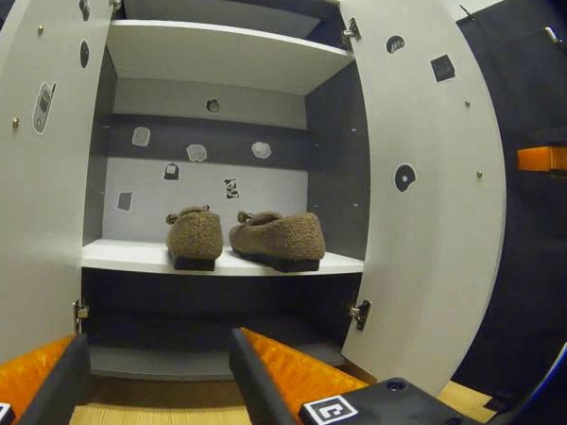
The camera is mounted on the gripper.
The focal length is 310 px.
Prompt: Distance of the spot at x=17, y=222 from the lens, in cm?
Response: I'd estimate 16.0 centimeters.

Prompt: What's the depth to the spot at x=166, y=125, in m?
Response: 0.658 meters from the camera.

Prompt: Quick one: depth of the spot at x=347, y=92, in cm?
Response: It's 60.9 centimeters away.

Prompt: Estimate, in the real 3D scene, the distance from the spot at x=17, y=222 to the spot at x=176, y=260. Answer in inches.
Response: They're about 9.0 inches apart.

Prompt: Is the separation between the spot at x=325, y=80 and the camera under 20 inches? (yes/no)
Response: No

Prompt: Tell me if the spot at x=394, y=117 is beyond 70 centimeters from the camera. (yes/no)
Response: No

